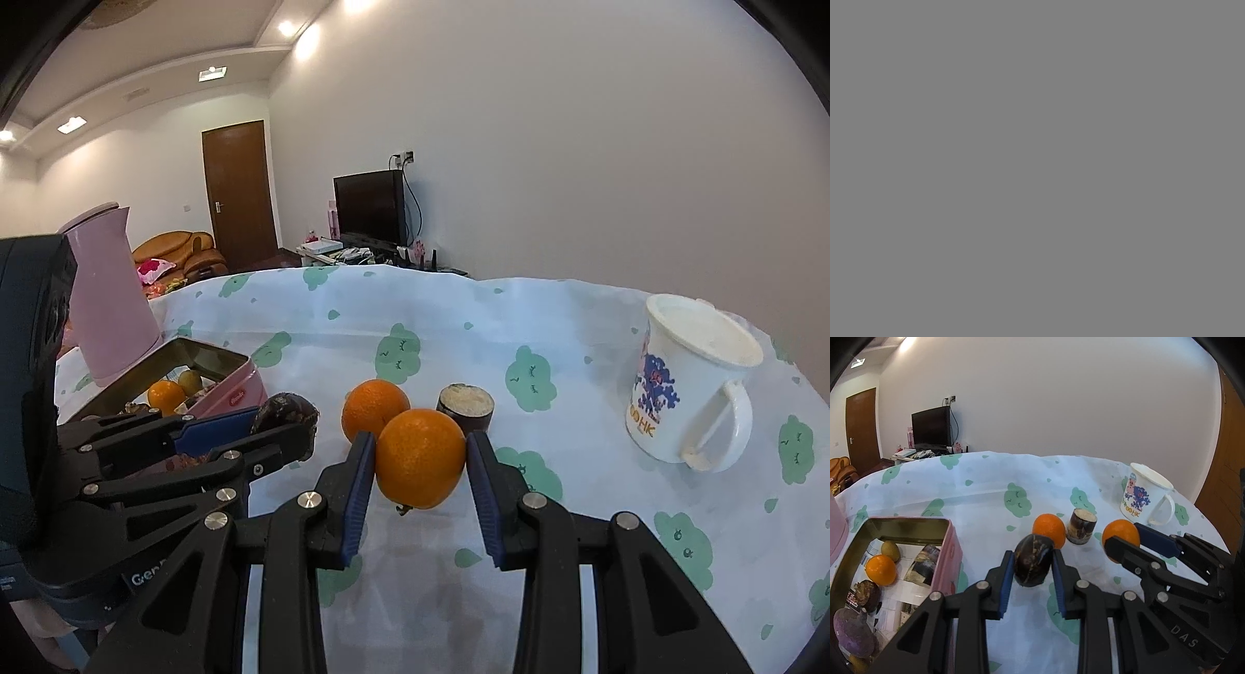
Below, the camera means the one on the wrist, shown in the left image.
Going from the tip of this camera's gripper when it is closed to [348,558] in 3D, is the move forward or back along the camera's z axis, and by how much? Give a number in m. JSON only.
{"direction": "back", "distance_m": 0.062}

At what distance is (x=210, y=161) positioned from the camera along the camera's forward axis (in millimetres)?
2861

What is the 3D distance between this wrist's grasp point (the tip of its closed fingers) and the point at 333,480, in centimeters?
4.9

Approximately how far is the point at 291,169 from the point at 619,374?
147.25 inches

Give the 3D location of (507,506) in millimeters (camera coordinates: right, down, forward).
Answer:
(23, 39, 76)

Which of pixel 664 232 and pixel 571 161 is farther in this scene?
pixel 571 161

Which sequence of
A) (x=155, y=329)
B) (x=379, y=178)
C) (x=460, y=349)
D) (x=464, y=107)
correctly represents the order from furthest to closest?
1. (x=379, y=178)
2. (x=464, y=107)
3. (x=155, y=329)
4. (x=460, y=349)

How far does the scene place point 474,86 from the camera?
3.419 ft

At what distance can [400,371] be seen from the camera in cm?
28.4

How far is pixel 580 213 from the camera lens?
3.260 ft

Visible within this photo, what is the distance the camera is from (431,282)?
12.50 inches

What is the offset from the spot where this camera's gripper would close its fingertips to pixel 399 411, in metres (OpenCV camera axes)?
(-0.013, -0.004, 0.059)

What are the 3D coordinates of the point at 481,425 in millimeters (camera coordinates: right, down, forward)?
(37, 41, 185)

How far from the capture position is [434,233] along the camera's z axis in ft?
5.37

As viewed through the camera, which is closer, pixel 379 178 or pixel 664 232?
pixel 664 232

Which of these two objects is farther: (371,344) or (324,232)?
(324,232)

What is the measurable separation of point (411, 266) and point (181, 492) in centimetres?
153.7

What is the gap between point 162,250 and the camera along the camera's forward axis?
2624mm

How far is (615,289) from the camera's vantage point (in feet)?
0.92

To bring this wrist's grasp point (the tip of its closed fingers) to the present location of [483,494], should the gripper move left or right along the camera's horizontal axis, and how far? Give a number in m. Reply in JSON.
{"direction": "right", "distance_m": 0.018}

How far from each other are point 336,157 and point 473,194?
1.46 meters

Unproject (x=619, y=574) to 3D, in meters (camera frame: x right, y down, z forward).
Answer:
(0.044, 0.048, 0.048)

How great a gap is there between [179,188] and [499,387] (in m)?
4.56

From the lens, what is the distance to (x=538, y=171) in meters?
1.04

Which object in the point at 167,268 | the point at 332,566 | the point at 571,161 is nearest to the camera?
the point at 332,566

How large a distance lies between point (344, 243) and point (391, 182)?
29.24 inches

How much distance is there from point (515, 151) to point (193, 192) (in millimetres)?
3979
